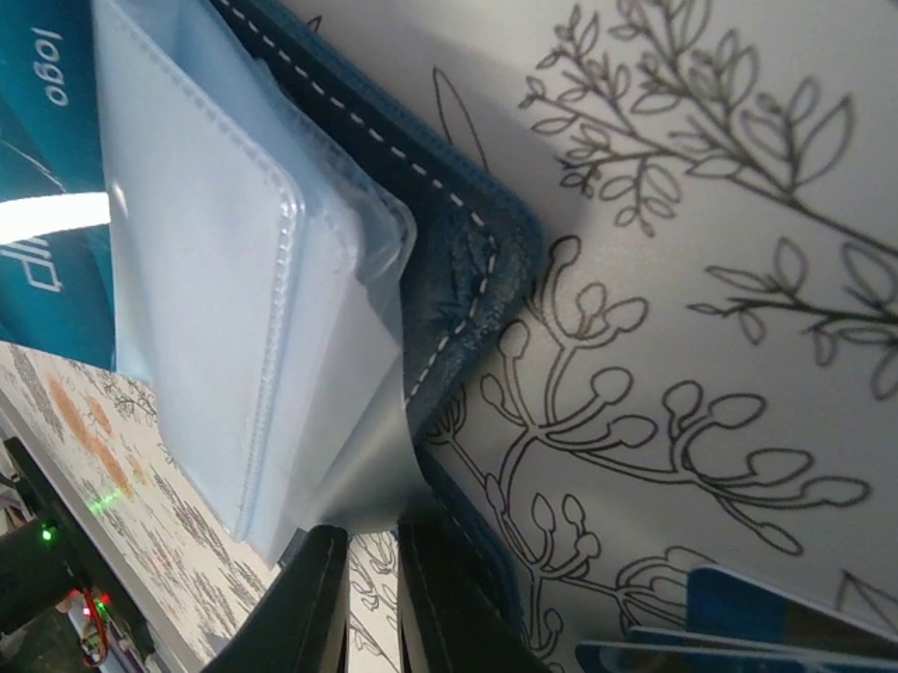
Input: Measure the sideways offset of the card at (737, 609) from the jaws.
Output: 4 centimeters to the right or so.
